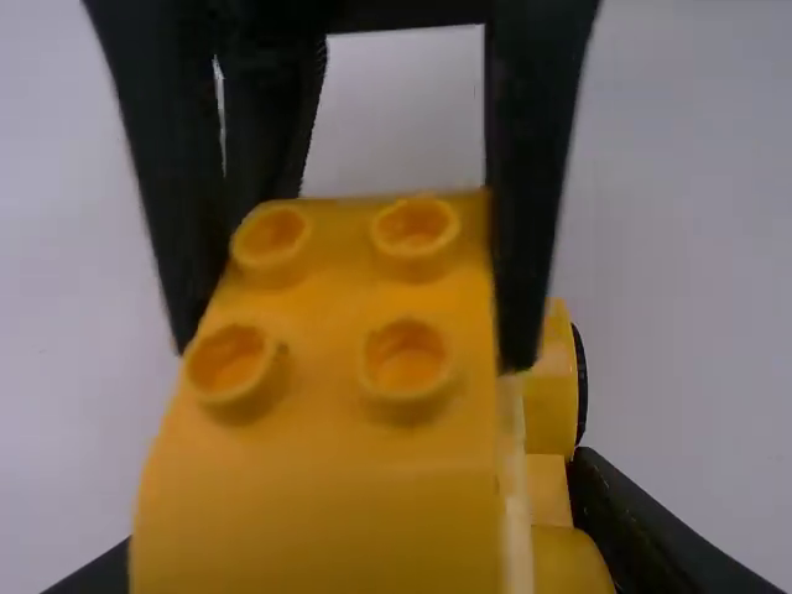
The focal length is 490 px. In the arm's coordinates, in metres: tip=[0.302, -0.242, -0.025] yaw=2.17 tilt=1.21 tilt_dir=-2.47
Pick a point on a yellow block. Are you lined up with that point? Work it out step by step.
Yellow block: at (323, 460)
Where the gripper would land if lowered straight down: (409, 476)
Error right in the picture ≈ 0.002 m
Error up in the picture ≈ -0.022 m (measured parallel to the ground, though from here the point appears above the landing spot)
Picture right, in the arm's axes = (cos(yaw), sin(yaw)) = (cos(2.17), sin(2.17)) = (-0.564, 0.826)
Picture up, in the arm's axes = (-sin(yaw), cos(yaw)) = (-0.826, -0.564)
Move = error right · picture right + error up · picture up = 0.002 · (-0.564, 0.826) + (-0.022) · (-0.826, -0.564) = (0.017, 0.014) m
Goal = tip + move = (0.302, -0.242) + (0.017, 0.014) = (0.319, -0.228) m
Distance to move = √(0.017² + 0.014²) = 0.022 m
Lined up (within 0.02 m)? 0.022 ≥ 0.02, so no
